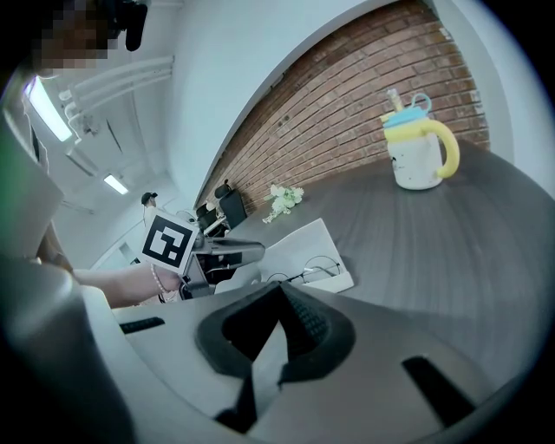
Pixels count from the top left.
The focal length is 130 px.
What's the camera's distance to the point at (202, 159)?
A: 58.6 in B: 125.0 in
A
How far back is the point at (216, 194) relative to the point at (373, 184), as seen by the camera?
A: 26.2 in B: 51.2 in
B
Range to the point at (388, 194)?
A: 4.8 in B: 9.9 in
B
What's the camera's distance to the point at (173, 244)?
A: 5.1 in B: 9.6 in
A
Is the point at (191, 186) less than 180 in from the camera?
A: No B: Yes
B
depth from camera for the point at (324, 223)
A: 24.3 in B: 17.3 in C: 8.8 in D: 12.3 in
D
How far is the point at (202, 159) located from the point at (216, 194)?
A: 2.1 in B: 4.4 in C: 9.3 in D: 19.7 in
D
